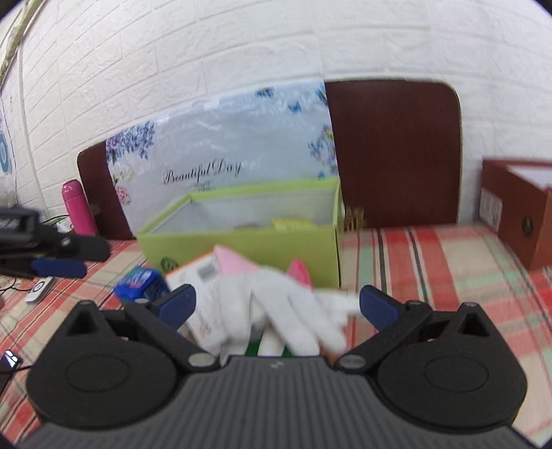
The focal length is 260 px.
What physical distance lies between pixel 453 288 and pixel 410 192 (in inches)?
6.98

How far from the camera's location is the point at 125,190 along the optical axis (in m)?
0.50

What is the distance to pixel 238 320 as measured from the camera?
0.610 feet

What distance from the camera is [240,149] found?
1.317 ft

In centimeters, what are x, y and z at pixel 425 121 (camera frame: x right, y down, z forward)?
(22.0, -15.5, 31.3)

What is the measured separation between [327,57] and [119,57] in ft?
1.43

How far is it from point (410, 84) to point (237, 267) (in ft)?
1.13

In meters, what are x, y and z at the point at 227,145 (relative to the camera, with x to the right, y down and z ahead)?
(-0.081, -0.131, 0.404)

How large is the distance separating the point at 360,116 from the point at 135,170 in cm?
43.9

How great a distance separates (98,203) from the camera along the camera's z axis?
21.72 inches

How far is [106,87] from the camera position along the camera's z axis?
42.4 cm

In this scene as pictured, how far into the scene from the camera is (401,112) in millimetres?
319

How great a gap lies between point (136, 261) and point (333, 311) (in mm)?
399

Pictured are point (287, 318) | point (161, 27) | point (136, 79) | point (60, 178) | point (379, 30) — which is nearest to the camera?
point (287, 318)

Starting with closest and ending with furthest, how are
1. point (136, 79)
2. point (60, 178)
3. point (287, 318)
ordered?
point (287, 318) → point (136, 79) → point (60, 178)

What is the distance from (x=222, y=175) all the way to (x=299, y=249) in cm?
22.9

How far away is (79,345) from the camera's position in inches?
1.94

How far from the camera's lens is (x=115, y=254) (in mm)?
493

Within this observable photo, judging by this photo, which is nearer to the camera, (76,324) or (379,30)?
(76,324)

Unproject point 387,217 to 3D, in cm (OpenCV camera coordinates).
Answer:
(18.0, -1.3, 39.4)

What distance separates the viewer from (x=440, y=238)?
325 mm

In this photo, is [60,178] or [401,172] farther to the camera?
[60,178]

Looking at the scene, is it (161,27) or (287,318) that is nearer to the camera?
(287,318)
